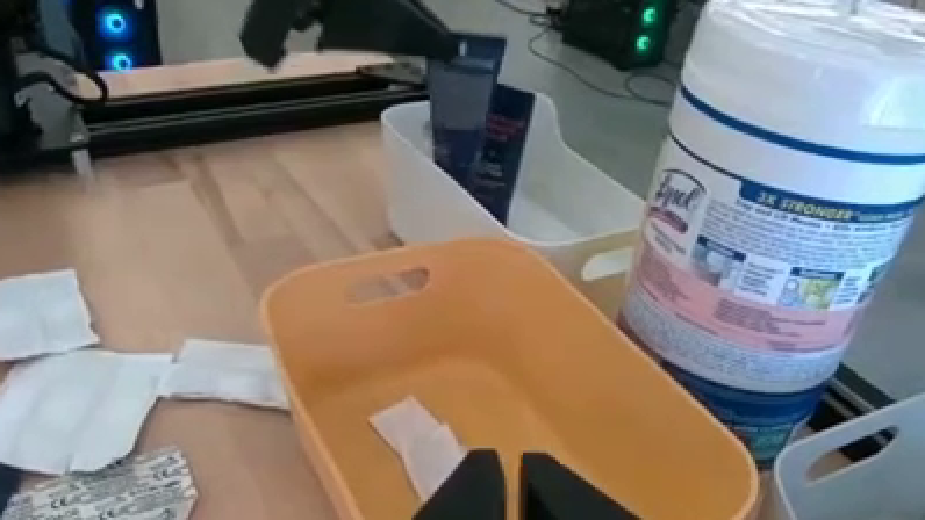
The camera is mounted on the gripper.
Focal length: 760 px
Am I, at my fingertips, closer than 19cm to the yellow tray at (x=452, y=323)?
no
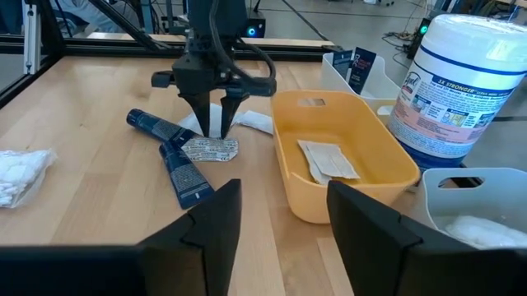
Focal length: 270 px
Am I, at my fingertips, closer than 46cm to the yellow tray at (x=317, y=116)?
yes
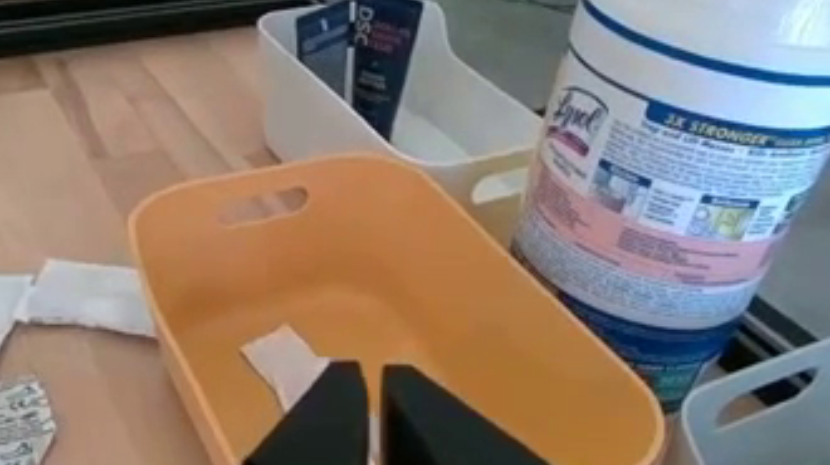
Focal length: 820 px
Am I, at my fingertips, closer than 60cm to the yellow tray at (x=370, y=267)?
yes
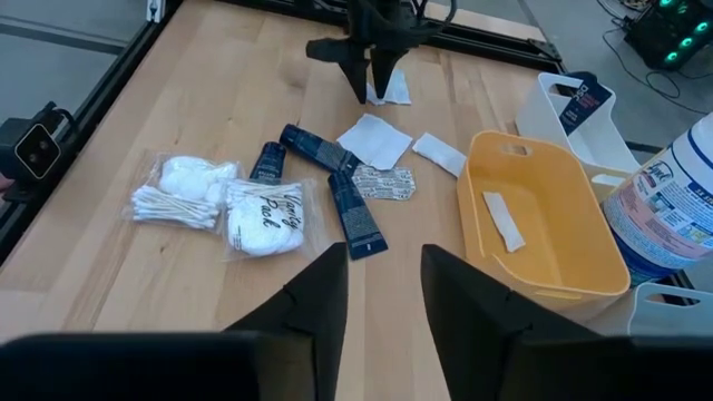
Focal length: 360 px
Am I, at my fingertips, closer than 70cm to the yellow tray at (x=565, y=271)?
yes
